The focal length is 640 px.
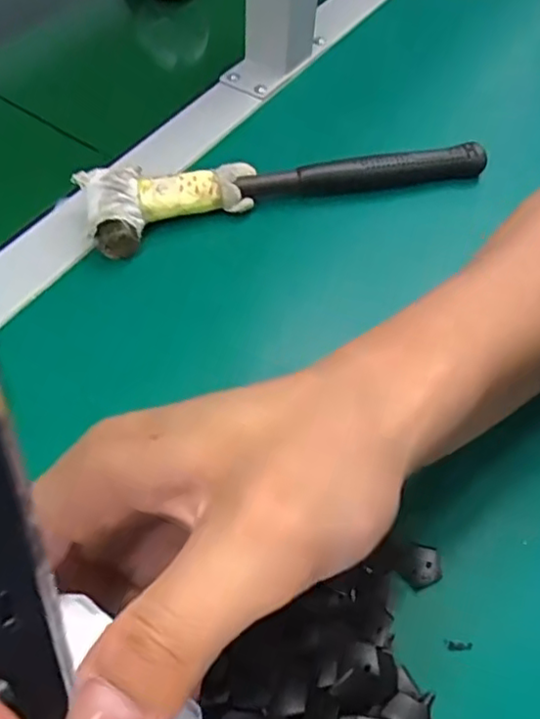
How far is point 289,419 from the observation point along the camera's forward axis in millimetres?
158

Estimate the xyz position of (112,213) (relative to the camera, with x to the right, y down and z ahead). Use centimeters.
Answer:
(-8.8, -8.1, 35.5)

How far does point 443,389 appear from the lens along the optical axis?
0.184 m

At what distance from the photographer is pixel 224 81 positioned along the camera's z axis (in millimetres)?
472

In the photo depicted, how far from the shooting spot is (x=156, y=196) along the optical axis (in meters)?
0.367

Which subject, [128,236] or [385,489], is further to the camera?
[128,236]

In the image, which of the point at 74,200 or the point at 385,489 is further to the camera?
the point at 74,200

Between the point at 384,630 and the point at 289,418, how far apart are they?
0.147 m

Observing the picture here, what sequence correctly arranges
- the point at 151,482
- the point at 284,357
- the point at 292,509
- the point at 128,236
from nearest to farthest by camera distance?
1. the point at 292,509
2. the point at 151,482
3. the point at 128,236
4. the point at 284,357

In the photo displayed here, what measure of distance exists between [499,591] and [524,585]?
1.2 centimetres

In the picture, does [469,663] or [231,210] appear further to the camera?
[231,210]

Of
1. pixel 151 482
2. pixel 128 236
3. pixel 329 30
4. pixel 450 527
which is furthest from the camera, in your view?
pixel 329 30

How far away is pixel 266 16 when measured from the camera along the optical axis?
45.4 cm

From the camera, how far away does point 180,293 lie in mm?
415

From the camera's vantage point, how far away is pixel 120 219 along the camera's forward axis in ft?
1.166

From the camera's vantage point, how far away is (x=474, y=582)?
27.6 cm

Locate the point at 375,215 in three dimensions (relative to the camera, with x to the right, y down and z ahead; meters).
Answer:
(0.069, -0.094, 0.419)

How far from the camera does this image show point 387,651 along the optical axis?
0.257 metres

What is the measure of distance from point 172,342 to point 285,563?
308mm

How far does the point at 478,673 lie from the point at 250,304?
0.864 ft

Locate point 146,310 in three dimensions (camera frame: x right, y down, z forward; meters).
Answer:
(-0.079, -0.031, 0.407)

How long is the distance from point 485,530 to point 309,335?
0.212m

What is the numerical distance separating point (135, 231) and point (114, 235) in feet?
0.042
